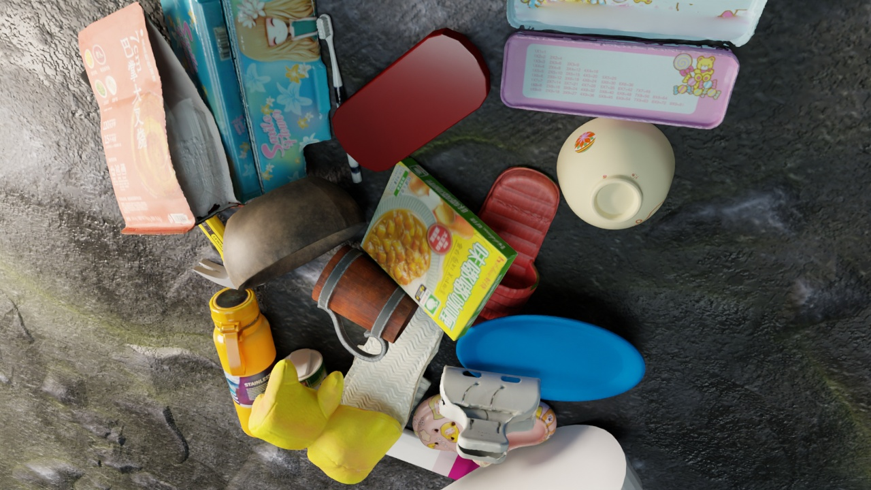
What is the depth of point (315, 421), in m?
0.78
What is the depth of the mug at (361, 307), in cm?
76.0
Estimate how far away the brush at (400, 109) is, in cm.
63.7
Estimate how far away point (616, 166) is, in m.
0.58
